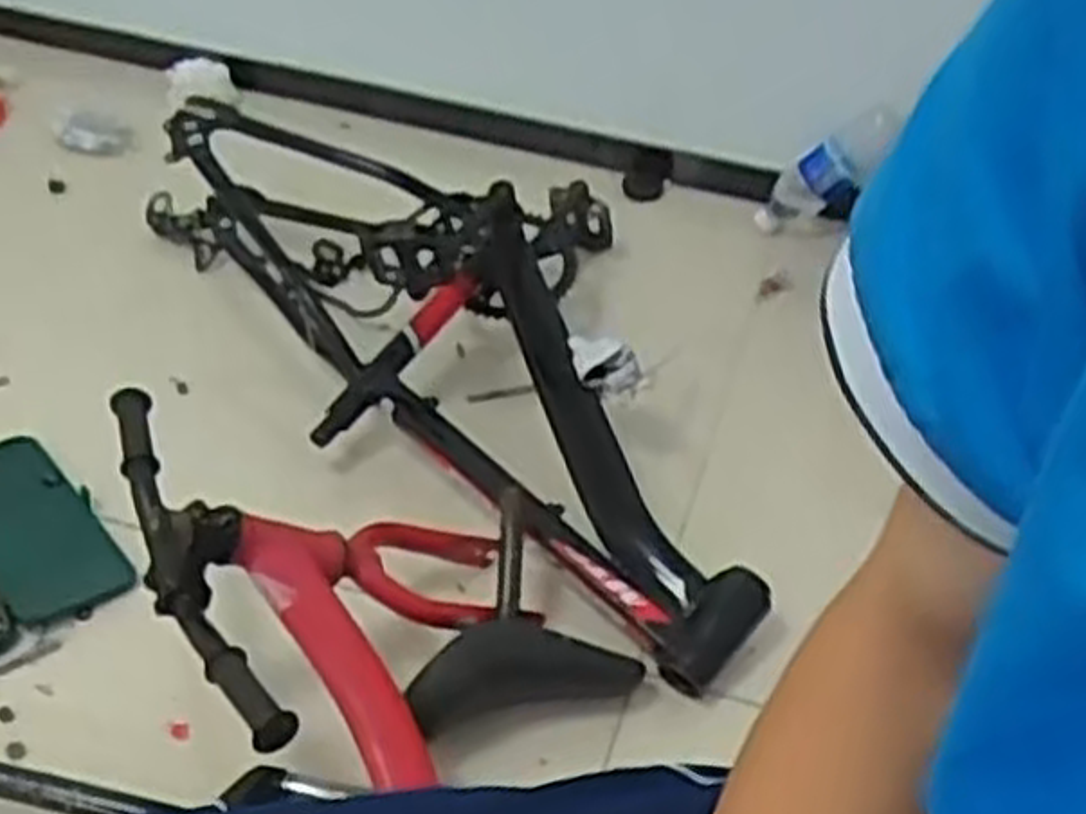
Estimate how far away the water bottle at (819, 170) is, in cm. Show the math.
Edge pixels: (756, 226), (896, 113)
Physical span ≈ 22.1 cm
Span in the image = √((896 − 756)² + (226 − 113)²) = 180 px
Focal length ≈ 1310 px
Distance from the camera = focal length × physical span / span in the image = 1310 × 22.1 / 180 = 160.8 cm
